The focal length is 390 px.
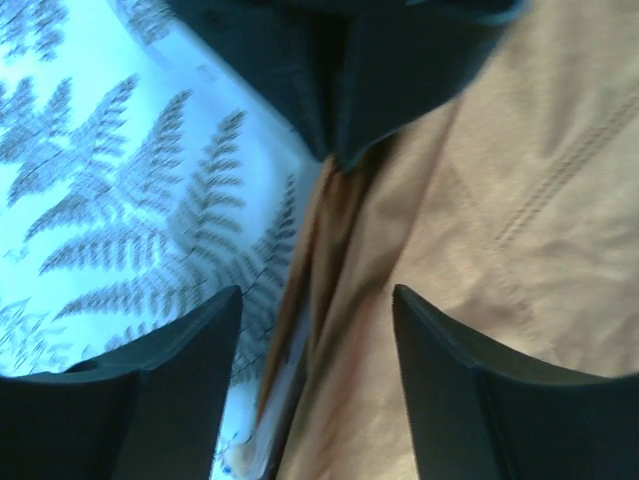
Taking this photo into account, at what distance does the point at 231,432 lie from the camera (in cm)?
16.6

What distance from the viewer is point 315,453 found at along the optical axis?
6.70 inches

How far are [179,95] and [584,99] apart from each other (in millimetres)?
159

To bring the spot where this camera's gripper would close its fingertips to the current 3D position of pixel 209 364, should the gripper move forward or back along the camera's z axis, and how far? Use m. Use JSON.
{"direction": "back", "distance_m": 0.041}

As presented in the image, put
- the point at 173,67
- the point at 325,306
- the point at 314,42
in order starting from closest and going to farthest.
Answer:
the point at 314,42 → the point at 173,67 → the point at 325,306

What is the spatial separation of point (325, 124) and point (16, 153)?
11.0cm

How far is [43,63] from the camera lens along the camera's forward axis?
0.128 metres

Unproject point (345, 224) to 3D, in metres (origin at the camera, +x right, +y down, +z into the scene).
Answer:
(0.010, -0.008, 0.154)

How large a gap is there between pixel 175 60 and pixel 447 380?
13.0cm

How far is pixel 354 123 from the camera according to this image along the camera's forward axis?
0.296ft

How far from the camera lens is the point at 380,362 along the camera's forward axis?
0.170 metres

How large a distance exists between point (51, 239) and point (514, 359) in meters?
0.151

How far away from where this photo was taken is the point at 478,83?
151mm

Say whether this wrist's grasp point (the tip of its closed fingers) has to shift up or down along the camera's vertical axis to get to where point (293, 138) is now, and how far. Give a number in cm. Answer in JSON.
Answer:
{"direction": "up", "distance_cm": 5.8}

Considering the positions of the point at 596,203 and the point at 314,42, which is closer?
the point at 314,42

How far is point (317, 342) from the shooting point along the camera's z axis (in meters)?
0.161

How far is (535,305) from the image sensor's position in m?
0.175

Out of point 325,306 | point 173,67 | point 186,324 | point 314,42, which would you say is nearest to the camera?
point 314,42

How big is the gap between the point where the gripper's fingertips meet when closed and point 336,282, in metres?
0.013

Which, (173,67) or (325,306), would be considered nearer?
(173,67)

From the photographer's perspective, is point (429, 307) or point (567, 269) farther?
point (567, 269)

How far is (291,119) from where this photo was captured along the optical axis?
0.329 ft

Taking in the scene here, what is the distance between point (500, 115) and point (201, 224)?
124mm

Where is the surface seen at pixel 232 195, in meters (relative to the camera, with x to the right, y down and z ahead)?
(-0.033, -0.018, 0.146)

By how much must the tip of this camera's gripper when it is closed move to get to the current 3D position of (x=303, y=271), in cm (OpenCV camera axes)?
(-0.5, -0.8, 0.6)

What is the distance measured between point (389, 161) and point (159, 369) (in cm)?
10.9

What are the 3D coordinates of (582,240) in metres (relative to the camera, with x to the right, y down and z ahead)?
(0.117, -0.002, 0.172)
